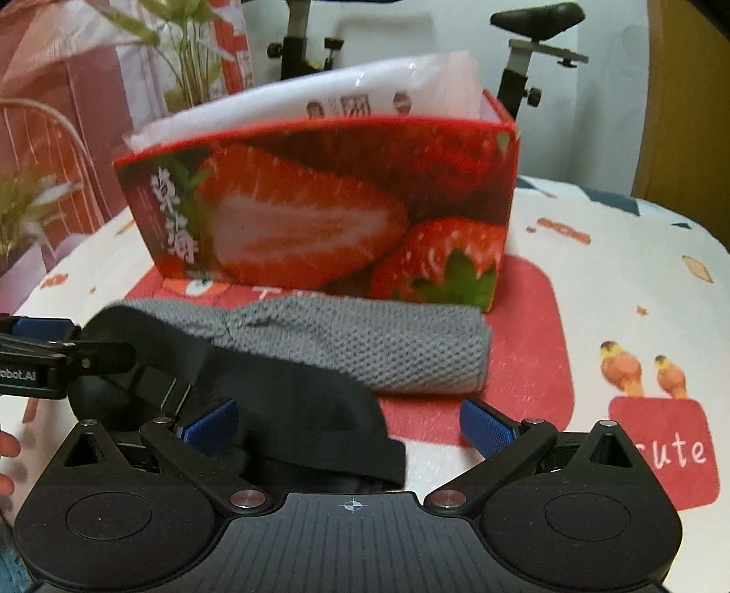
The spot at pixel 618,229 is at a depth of 288 mm.
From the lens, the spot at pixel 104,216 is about 458 mm away.
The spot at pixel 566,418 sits 157 mm from the camera.
